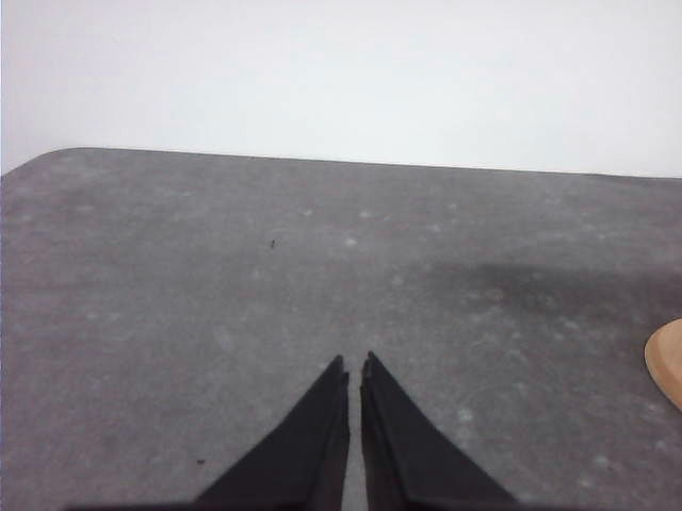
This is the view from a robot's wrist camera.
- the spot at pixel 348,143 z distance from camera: 72.2 centimetres
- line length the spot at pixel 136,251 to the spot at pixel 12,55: 43.8 centimetres
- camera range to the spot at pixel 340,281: 42.3 centimetres
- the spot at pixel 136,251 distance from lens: 44.9 centimetres
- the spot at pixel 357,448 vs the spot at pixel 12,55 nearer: The spot at pixel 357,448
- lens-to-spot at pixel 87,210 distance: 52.4 centimetres
